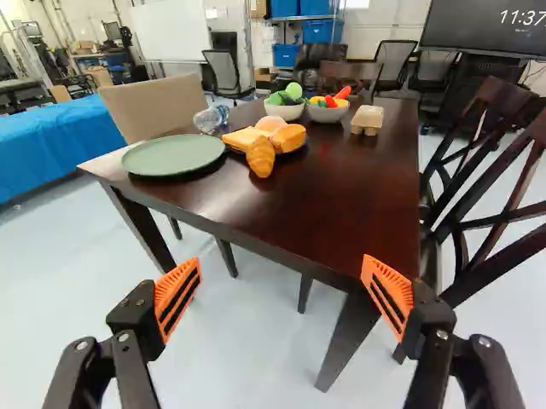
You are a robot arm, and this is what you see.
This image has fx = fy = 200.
Depth reading at the carton located at (x=368, y=121)? A rough figure will do.
Roughly 639 millimetres.
What is the depth value of the whiteboard located at (x=171, y=37)? A rough figure will do.
Roughly 3704 millimetres.
please estimate depth for the large lit screen located at (x=486, y=35)
A rough figure will do.
Roughly 2108 millimetres.
For this image, determine the depth of the croissant located at (x=260, y=157). A rough figure will do.
Roughly 453 millimetres.
Camera-to-dark table located at (x=316, y=214) range? A rough figure will do.
Roughly 364 millimetres.
If I'm looking through this camera, how far away is the green plate located at (x=172, y=155)? A rough figure will do.
Roughly 547 millimetres.
Determine whether the spot at pixel (x=365, y=187) is positioned at a distance of less than 300 millimetres from the camera. True or false?
False.
